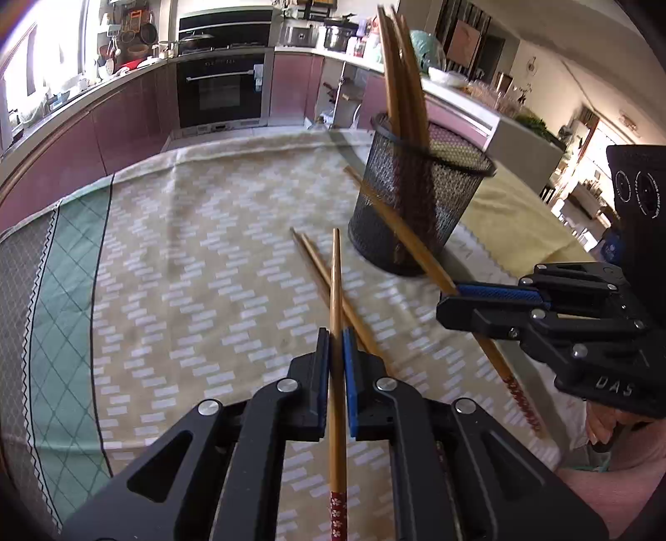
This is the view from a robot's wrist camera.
Compare the surface at (x=305, y=358) with the surface at (x=528, y=118): which one is closer to the camera?
Answer:
The surface at (x=305, y=358).
Could you estimate how far the surface at (x=544, y=326) is from the camera?
Answer:
3.1 in.
Distance of the surface at (x=140, y=147) relative to the surface at (x=528, y=118)?
Answer:
77.9 in.
The surface at (x=351, y=120) vs the surface at (x=127, y=370): how much deeper into the scene is the first?
Answer:
54.3 in.
The surface at (x=140, y=147) or the surface at (x=286, y=75), which one's closer?
Answer:
The surface at (x=140, y=147).
